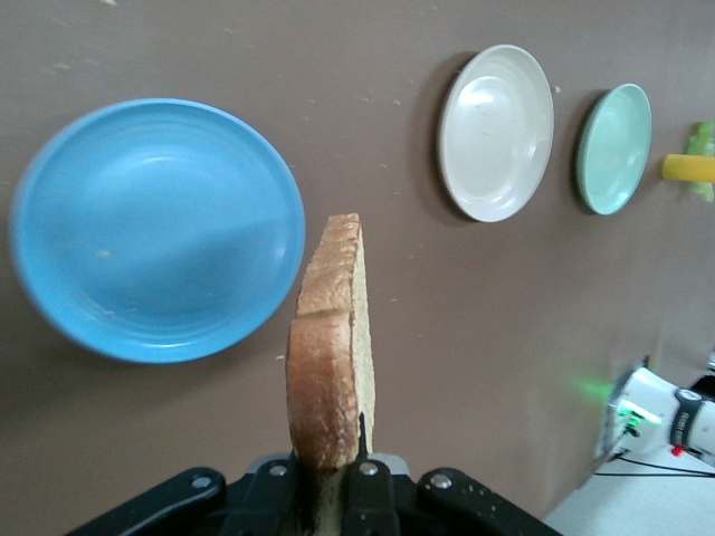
**How far does the camera sit from the spot at (451, 350)?**
Its depth is about 59.9 cm.

**does the camera sit more than 200 cm from the spot at (650, 422)**
No.

**closer to camera: the spot at (497, 27) or the spot at (38, 262)?**
The closer one is the spot at (38, 262).

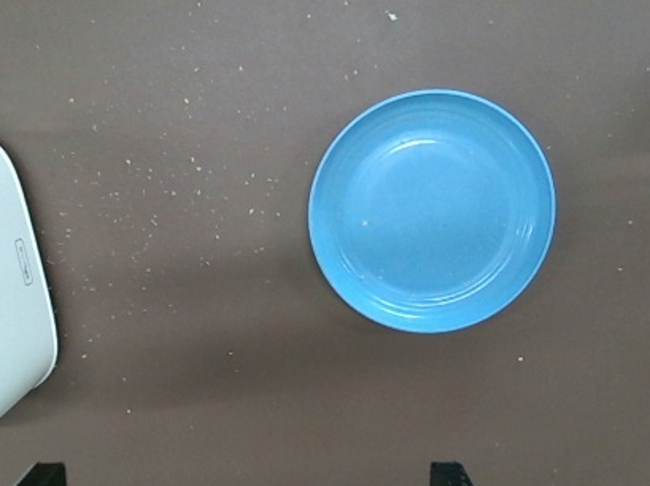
**How far does the camera sit from the spot at (124, 123)?**
Its depth is about 49.9 cm.

**does the camera sit more than 100 cm from the spot at (426, 251)**
No.

